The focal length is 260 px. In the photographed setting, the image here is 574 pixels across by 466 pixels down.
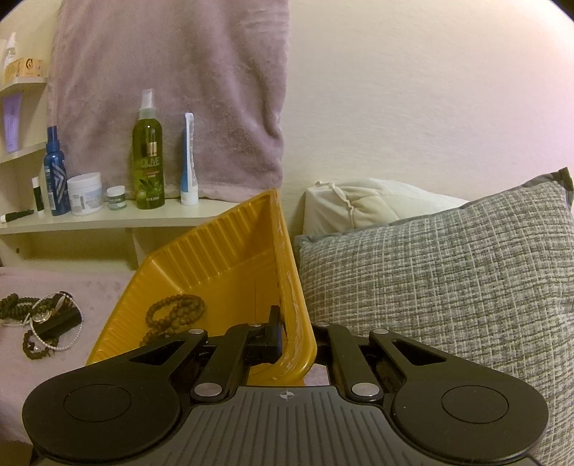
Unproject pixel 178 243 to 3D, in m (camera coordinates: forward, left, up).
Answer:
(0.333, 0.142, 0.007)

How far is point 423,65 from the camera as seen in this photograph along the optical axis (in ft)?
1.29

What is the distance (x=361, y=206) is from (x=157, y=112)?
0.34 m

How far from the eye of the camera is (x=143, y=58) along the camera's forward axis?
29.1 cm

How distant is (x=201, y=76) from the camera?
1.069ft

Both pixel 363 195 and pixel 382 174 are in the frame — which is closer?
pixel 363 195

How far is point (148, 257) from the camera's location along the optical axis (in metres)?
0.33

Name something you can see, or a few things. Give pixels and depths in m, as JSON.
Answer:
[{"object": "white pillow", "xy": [358, 204], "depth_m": 0.387}, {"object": "grey woven cushion", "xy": [429, 279], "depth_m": 0.237}]

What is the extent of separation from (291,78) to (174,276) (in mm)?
366

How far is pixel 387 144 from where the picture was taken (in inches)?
18.52

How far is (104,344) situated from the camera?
0.17 m

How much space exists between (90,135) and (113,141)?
0.160 feet

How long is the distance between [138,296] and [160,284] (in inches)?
2.01

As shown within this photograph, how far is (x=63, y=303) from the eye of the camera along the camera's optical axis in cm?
26.2

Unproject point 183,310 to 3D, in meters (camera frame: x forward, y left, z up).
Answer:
(0.270, 0.112, -0.067)

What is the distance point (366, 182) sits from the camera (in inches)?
15.72

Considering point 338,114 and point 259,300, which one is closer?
point 259,300
